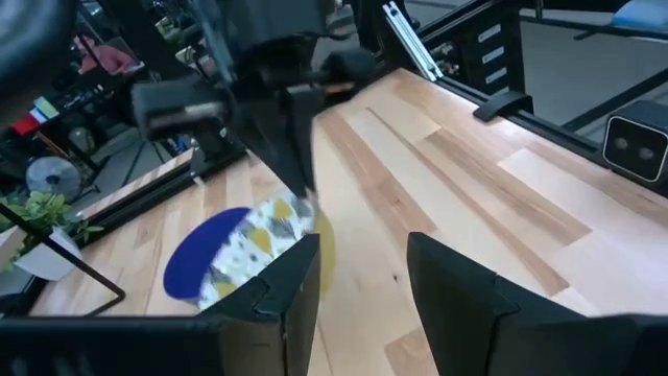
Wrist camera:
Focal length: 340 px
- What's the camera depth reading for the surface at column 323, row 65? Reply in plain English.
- Roughly 26.2 centimeters from the viewpoint.
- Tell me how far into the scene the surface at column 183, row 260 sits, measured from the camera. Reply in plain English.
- About 38.2 centimeters.
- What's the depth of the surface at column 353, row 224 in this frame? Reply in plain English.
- The depth is 36.3 centimeters.
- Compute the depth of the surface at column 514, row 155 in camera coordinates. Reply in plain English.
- About 33.6 centimeters from the camera.
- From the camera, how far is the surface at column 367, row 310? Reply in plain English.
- 27.8 centimeters.
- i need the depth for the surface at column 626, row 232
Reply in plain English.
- Its depth is about 23.6 centimeters.
